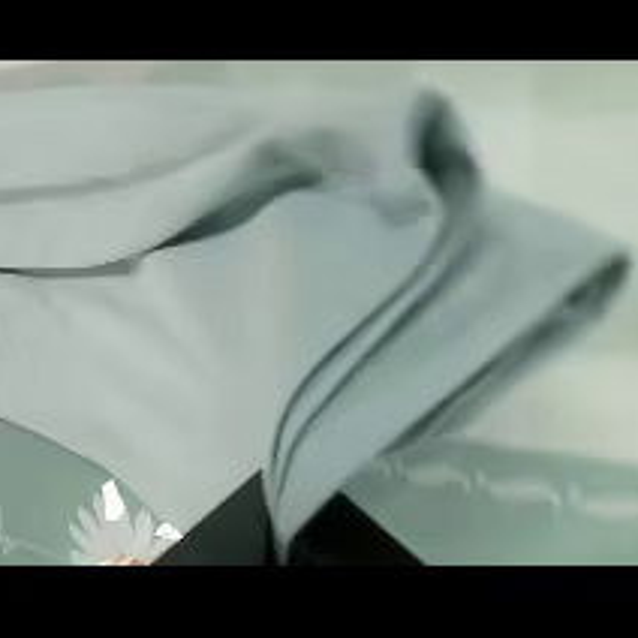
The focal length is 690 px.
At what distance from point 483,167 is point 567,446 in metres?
0.10

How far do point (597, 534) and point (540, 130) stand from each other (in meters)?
0.14

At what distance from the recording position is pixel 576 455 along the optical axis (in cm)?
25.4

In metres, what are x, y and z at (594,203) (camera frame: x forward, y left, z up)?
(0.228, -0.087, 0.037)

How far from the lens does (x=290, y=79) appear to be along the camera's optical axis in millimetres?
267

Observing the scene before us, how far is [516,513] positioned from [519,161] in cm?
13.1

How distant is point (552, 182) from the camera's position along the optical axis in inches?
9.17

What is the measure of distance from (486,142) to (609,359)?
3.31 inches

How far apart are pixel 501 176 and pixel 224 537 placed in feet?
0.52

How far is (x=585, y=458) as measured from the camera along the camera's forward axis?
252mm

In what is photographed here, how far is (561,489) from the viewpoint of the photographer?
10.21 inches

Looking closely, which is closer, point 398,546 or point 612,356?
point 398,546

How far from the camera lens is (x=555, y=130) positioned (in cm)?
22.8

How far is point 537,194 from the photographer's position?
237mm

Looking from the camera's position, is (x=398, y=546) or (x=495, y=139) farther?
(x=495, y=139)

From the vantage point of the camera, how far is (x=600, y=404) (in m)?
0.24

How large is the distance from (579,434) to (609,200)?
8.3 centimetres

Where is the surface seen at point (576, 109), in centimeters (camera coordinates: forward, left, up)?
(22.3, -7.9, 6.5)

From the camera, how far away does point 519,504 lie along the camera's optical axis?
0.875 feet

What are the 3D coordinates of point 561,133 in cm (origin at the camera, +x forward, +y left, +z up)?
(22.7, -7.6, 5.8)
